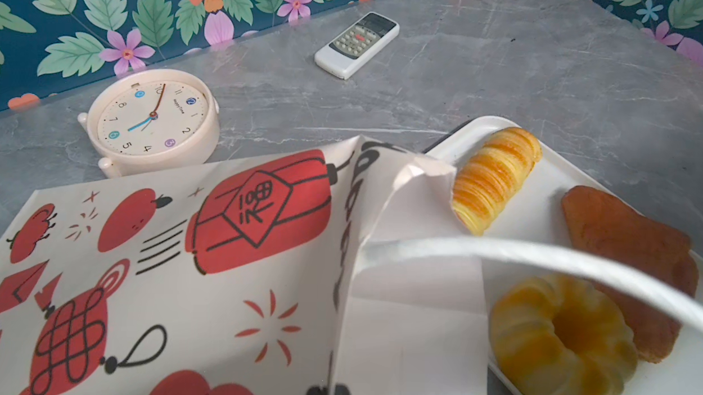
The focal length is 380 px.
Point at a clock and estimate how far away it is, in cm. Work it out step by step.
Position in the image: (148, 122)
Edges: (86, 131), (218, 109)
Size in pixels = √((218 - 86)² + (131 - 109)²) = 134 px
Real size ≈ 12.7 cm
Depth = focal length × real size / size in pixels = 380 × 12.7 / 134 = 36.0 cm
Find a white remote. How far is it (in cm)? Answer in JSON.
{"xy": [343, 57], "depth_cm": 47.9}
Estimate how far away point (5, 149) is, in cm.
39.7
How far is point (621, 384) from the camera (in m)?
0.246
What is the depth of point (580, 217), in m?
0.340
